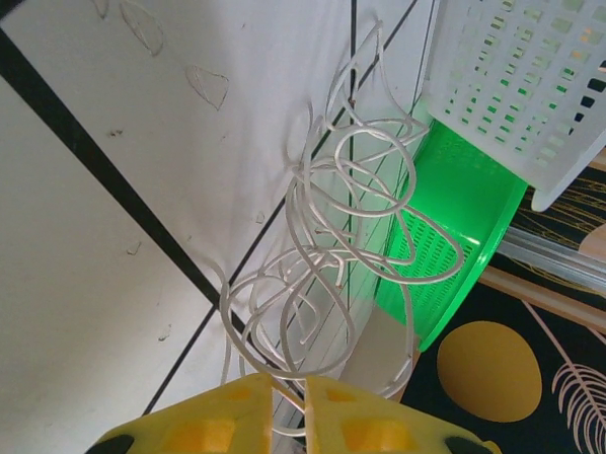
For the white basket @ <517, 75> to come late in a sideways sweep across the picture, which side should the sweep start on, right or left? left
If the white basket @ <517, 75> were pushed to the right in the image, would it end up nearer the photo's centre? no
